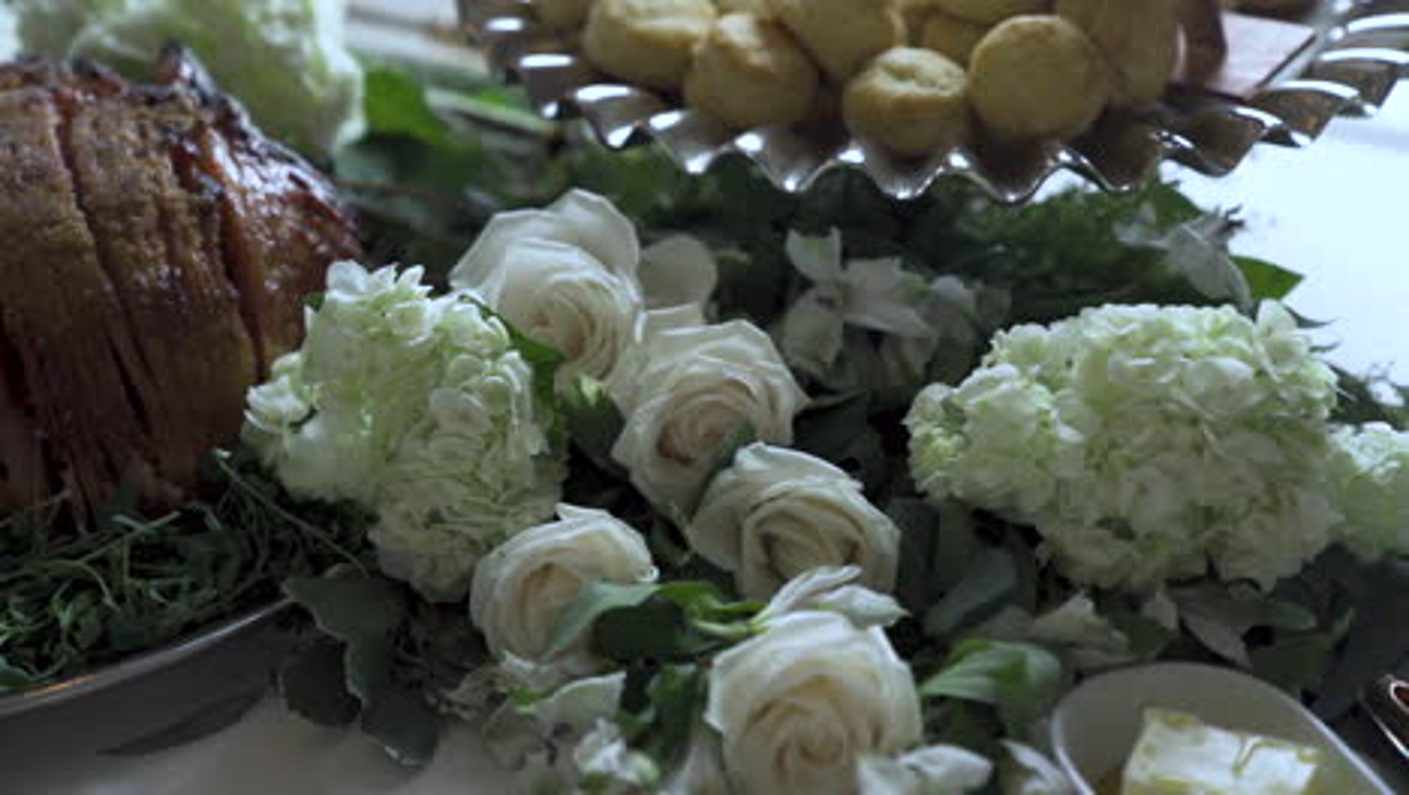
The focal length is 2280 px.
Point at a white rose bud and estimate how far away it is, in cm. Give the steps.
Location: (790, 522)
Opposite edges: (699, 507), (898, 540)
Apparent size = √((898 - 699)² + (540 - 507)²) = 202 px
True size ≈ 6.1 cm
Distance = focal length × true size / apparent size = 2280 × 6.1 / 202 = 68.9 cm
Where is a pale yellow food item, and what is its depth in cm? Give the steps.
Location: (1037, 79)
Opposite edges: (970, 79), (1109, 79)
Apparent size = 1109 - 970 = 139 px
True size ≈ 5.0 cm
Distance = focal length × true size / apparent size = 2280 × 5.0 / 139 = 82.0 cm
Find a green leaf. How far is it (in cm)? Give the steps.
Location: (194, 727)
Opposite edges: (103, 754), (263, 697)
Apparent size = √((263 - 103)² + (754 - 697)²) = 170 px
True size ≈ 5.4 cm
Distance = focal length × true size / apparent size = 2280 × 5.4 / 170 = 72.4 cm
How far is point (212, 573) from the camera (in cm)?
74.0
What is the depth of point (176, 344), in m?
0.770
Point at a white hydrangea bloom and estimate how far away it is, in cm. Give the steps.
Location: (1142, 444)
Opposite edges: (910, 429), (1326, 453)
Apparent size = √((1326 - 910)² + (453 - 429)²) = 417 px
True size ≈ 12.4 cm
Distance = focal length × true size / apparent size = 2280 × 12.4 / 417 = 67.8 cm
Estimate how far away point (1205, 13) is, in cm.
85.0
